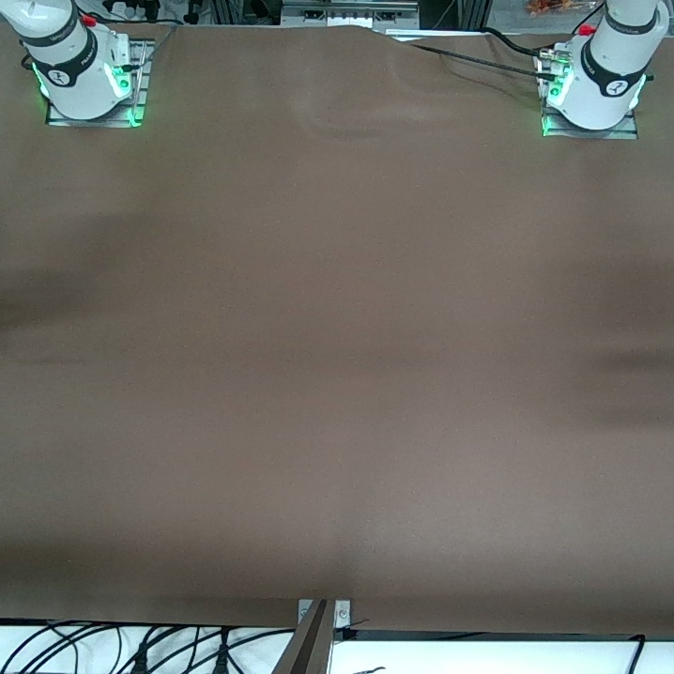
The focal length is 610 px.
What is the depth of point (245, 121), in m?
1.253
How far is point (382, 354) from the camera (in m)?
1.100
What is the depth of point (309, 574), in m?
0.981
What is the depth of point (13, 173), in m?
1.214
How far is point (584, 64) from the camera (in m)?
1.157
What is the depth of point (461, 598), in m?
0.967
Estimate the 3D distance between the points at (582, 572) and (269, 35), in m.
1.204
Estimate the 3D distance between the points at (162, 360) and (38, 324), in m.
0.245
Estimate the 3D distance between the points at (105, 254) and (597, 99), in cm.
99.0
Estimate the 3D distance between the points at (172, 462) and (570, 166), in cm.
93.9
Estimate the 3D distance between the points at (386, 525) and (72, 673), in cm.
53.0
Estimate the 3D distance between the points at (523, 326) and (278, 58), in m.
0.753
